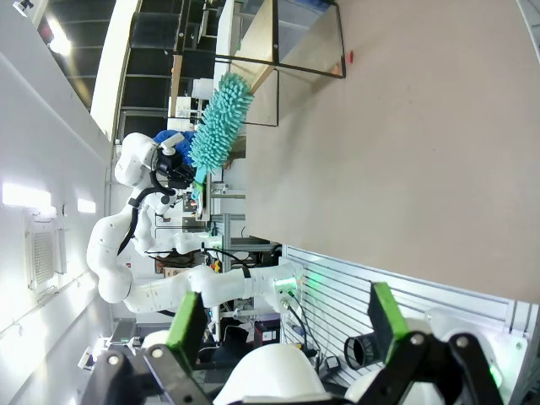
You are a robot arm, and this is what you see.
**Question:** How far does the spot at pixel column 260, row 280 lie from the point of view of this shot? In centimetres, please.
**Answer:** 109.2 centimetres

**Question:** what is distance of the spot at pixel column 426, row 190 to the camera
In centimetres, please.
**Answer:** 39.0 centimetres

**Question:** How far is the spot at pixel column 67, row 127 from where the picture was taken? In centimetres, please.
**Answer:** 307.8 centimetres

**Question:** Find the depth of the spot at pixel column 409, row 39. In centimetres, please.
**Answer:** 39.3 centimetres

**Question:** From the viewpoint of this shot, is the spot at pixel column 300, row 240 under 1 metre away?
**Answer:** yes

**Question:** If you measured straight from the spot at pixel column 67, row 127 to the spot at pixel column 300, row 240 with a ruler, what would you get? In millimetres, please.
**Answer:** 3609 millimetres

